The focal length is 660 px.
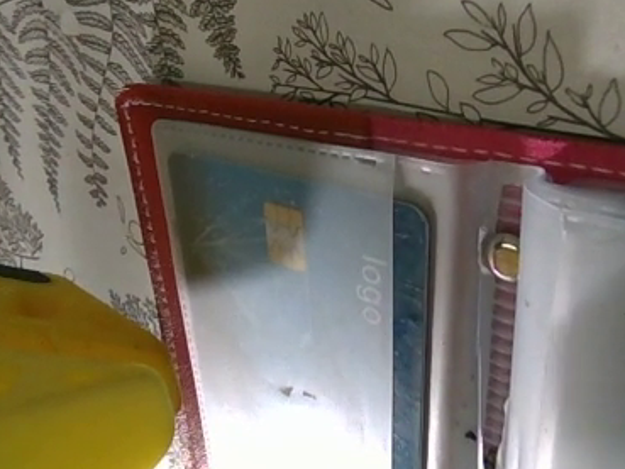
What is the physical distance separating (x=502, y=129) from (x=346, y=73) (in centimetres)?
2.5

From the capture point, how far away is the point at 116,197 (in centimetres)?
15.3

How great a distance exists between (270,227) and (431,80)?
0.039m

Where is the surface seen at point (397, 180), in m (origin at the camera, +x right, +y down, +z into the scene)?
(0.012, -0.007, 0.094)

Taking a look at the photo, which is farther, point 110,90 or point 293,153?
point 110,90

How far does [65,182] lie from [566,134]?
0.417ft

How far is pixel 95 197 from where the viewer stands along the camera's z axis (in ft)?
0.525

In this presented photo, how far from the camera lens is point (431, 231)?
0.304ft

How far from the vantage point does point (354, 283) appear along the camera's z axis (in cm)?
10.6

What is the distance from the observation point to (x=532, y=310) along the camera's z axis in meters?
0.085

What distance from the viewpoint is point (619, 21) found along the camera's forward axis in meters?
0.072

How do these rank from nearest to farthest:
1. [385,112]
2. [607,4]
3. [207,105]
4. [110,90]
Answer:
[607,4], [385,112], [207,105], [110,90]

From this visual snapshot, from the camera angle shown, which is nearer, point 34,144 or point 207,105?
point 207,105

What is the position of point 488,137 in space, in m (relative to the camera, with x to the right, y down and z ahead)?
(0.022, -0.012, 0.084)

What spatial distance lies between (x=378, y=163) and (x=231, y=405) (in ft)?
0.249

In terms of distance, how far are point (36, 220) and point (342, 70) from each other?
0.408 ft

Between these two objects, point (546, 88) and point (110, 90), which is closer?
point (546, 88)

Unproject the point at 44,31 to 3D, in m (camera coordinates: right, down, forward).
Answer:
(-0.059, -0.045, 0.147)

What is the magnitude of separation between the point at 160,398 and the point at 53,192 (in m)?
0.087

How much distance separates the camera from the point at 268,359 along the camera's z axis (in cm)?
13.0

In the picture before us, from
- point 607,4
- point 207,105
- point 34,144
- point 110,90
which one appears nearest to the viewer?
point 607,4

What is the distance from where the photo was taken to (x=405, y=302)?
0.330 ft

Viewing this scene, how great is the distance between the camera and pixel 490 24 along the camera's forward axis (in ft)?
0.267
